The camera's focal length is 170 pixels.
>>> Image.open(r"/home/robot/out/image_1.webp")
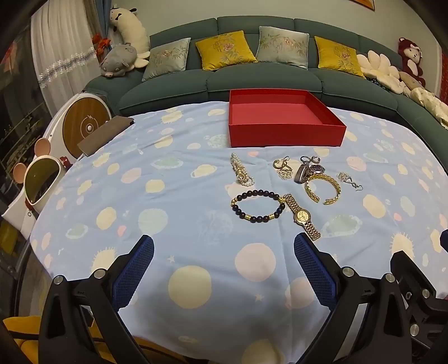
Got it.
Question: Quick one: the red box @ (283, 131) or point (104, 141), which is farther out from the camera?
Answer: The more distant is point (104, 141).

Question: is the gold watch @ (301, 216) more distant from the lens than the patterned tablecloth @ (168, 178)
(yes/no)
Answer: no

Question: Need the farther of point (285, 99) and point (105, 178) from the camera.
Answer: Point (285, 99) lies farther out.

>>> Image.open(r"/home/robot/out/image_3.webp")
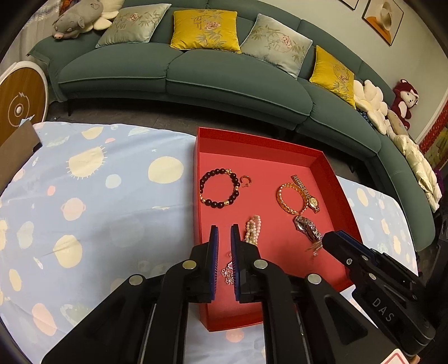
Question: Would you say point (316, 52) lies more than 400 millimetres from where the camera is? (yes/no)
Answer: yes

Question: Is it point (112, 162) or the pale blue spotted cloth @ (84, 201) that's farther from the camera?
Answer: Point (112, 162) lies farther out.

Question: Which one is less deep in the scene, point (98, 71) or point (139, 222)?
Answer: That would be point (139, 222).

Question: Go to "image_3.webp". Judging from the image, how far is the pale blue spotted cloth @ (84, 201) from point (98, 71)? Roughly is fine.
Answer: Just about 786 millimetres.

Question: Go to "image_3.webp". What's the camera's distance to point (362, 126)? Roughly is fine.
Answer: Roughly 794 millimetres.

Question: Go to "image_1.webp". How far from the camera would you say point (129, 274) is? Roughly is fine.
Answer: The camera is 73 millimetres from point (129, 274).

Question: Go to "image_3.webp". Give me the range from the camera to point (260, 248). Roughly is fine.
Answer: About 208 millimetres.

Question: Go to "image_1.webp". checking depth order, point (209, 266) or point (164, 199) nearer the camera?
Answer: Point (209, 266) is the nearer one.

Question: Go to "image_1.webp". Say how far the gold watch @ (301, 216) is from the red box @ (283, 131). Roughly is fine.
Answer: 162 millimetres

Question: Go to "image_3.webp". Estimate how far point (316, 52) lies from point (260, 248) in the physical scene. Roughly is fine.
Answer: Just about 1432 millimetres.

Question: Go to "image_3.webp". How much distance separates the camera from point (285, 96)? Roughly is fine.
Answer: Depth: 690 millimetres.

